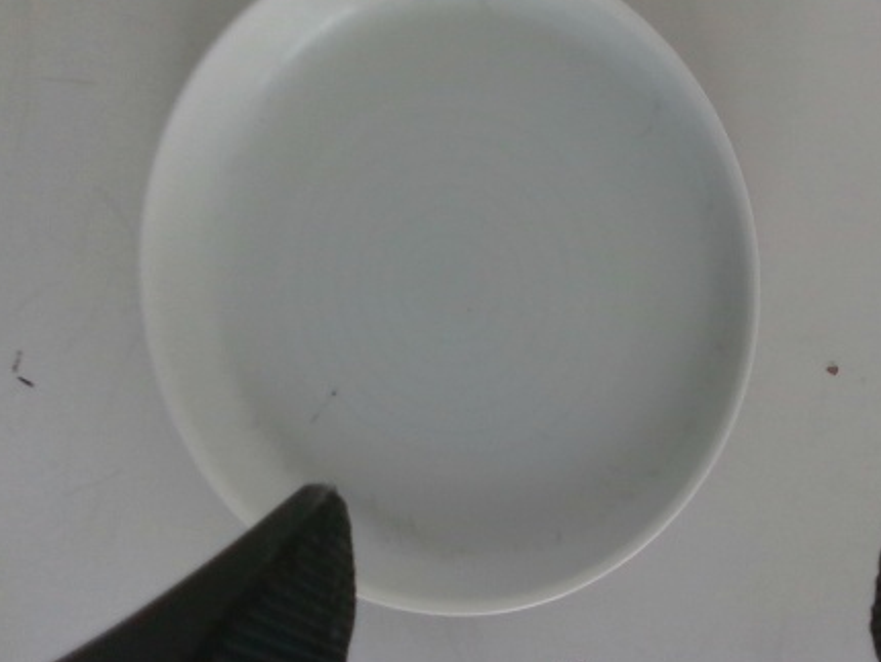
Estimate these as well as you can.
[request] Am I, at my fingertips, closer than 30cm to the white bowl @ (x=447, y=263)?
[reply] yep
